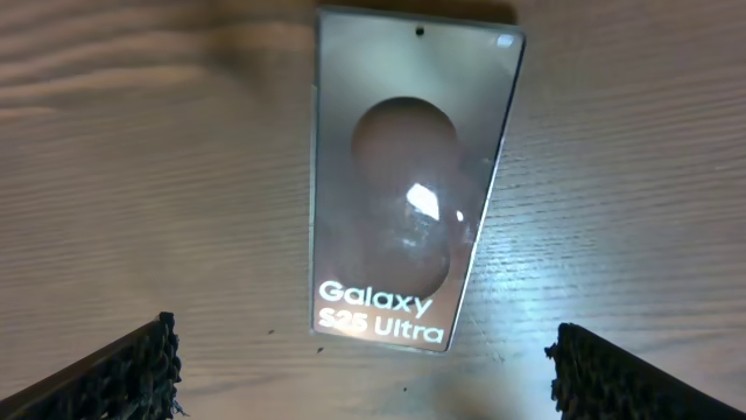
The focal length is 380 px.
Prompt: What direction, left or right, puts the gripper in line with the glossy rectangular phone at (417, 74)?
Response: right

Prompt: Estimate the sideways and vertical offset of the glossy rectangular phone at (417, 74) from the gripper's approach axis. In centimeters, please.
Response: right 1.7 and up 5.5

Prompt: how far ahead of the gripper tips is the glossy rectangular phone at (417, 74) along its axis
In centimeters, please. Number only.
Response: 8.3

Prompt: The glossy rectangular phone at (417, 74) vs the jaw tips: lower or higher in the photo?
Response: higher

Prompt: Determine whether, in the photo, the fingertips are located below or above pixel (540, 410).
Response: above

